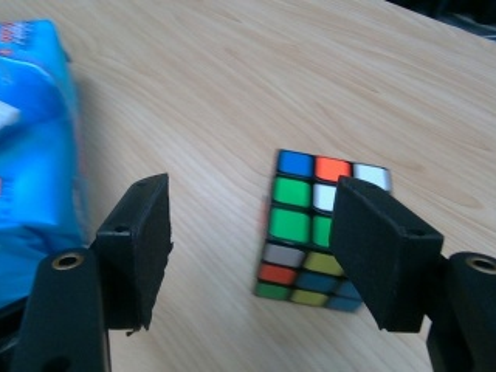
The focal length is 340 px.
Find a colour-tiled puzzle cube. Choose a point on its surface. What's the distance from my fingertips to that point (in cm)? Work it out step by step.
Where the fingertips would meet: at (244, 205), depth ≈ 11.2 cm
Colour-tiled puzzle cube: at (301, 278), depth ≈ 15.4 cm
Forward = object depth − fingertip depth = 15.4 − 11.2 = 4.2 cm
Right of the fingertips ≈ 2.9 cm
Down from the fingertips ≈ 3.6 cm
Total distance = √(forward² + right² + down²) = √(4.2² + 2.9² + 3.6²) = 6.2 cm
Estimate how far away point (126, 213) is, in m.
0.077
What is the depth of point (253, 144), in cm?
25.5
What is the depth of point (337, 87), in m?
0.308
